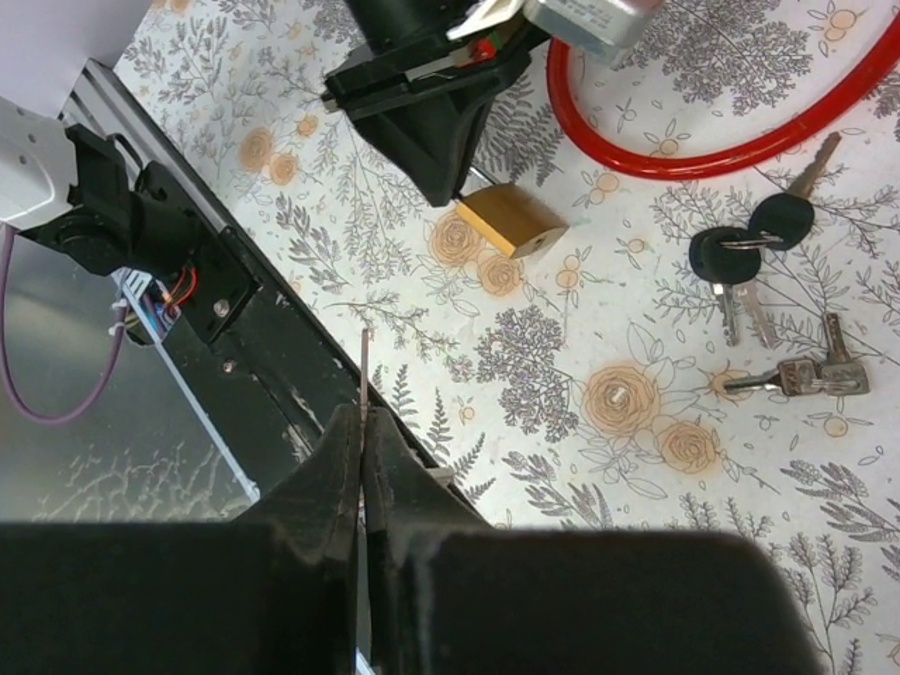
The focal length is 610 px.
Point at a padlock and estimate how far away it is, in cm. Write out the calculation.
Location: (512, 220)
Edge pixels: (476, 190), (546, 246)
Size in the image = sqrt((546 - 476)^2 + (246 - 190)^2) = 90 px
True size ≈ 5.4 cm
Depth = focal length * true size / size in the image = 610 * 5.4 / 90 = 36.6 cm
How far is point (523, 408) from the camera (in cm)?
36.7
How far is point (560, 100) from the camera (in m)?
0.37
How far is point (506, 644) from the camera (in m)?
0.03
